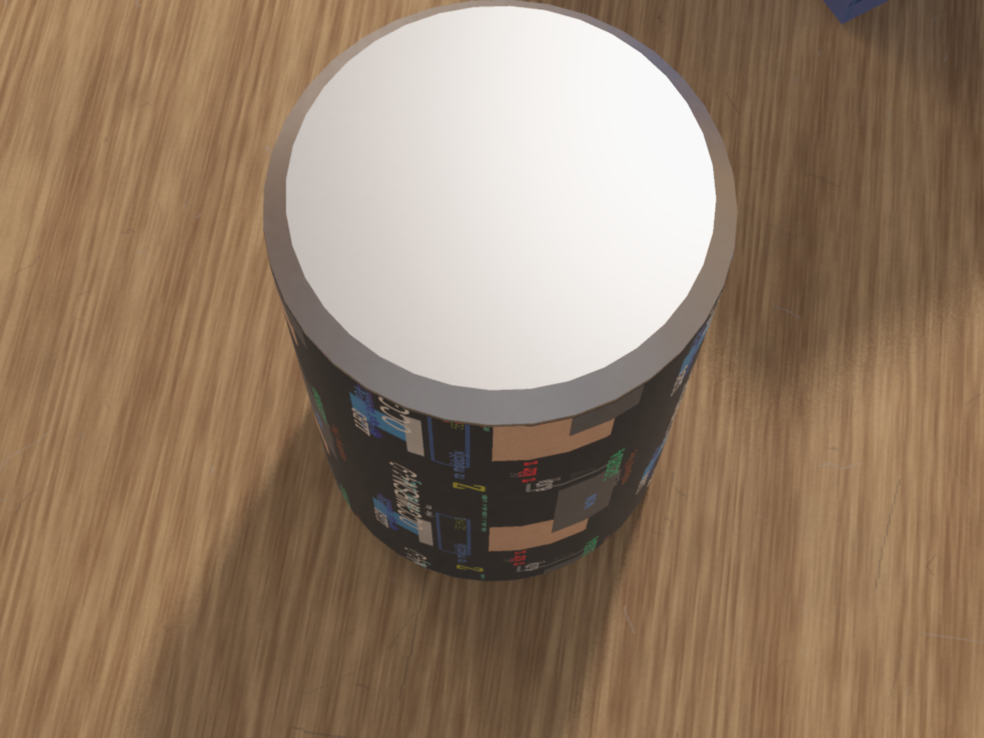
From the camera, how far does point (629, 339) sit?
0.226m

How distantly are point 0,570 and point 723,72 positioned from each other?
0.664 ft

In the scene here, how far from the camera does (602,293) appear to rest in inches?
8.98

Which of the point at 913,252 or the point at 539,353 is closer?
the point at 539,353

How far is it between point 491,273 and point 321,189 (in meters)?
0.030

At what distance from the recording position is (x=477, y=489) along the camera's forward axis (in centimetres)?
25.7

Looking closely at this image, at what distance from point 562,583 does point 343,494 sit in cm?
5.0

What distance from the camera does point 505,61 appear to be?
0.242m

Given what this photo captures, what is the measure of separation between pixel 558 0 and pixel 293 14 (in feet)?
0.214

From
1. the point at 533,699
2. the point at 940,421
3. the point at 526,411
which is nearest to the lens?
the point at 526,411

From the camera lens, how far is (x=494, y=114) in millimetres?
239

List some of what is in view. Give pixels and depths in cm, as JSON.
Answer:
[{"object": "can", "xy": [497, 276], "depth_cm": 22.9}]

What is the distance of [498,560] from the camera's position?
303 millimetres

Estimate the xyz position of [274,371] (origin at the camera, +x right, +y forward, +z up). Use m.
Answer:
(-0.049, 0.341, -0.001)

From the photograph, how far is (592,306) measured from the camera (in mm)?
227

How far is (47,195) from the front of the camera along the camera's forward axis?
356mm

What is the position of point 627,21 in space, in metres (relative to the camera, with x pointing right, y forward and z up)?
(0.033, 0.374, 0.085)

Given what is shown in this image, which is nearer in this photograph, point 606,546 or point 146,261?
point 606,546
